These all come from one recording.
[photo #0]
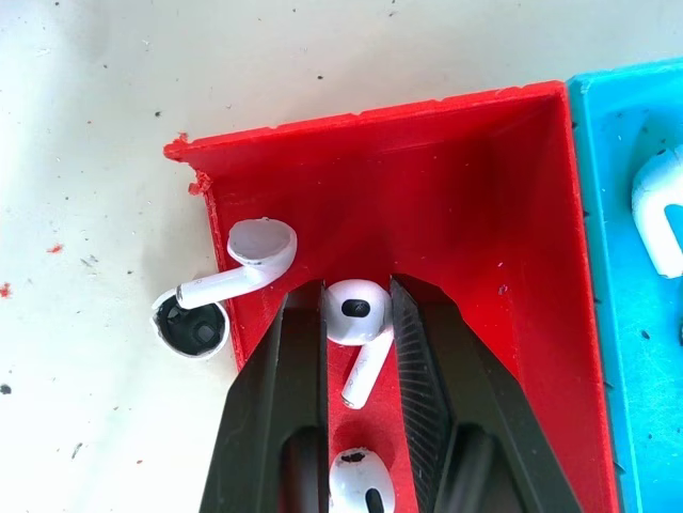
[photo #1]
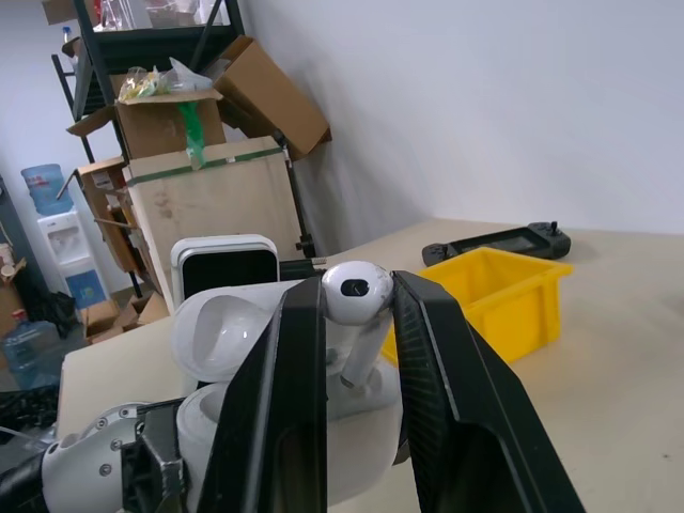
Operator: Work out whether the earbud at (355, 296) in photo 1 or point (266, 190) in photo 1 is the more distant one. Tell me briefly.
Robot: I think point (266, 190) in photo 1.
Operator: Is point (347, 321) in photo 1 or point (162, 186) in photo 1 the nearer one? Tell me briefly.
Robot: Closer: point (347, 321) in photo 1
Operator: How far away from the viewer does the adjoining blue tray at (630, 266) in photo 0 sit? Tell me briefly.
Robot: The adjoining blue tray at (630, 266) in photo 0 sits about 11.3 centimetres away.
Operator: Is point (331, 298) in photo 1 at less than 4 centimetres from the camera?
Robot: nope
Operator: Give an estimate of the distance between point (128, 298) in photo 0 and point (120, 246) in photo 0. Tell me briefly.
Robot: Around 1.5 centimetres, point to point.
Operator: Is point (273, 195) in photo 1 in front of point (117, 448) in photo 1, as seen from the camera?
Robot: nope
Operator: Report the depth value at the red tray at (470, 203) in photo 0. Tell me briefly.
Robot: Looks like 11.1 centimetres.
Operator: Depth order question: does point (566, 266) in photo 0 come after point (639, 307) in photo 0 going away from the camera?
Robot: nope
